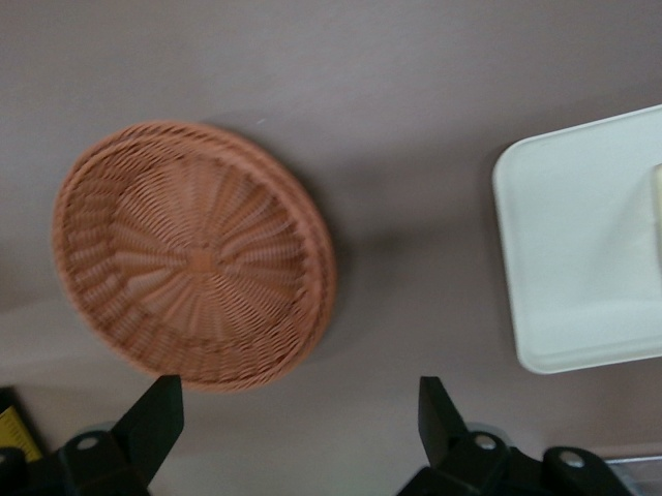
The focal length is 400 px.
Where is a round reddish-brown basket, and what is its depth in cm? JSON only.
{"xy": [191, 247], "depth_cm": 43.5}
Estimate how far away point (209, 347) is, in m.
0.474
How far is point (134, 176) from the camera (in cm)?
41.3
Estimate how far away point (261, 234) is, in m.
0.422
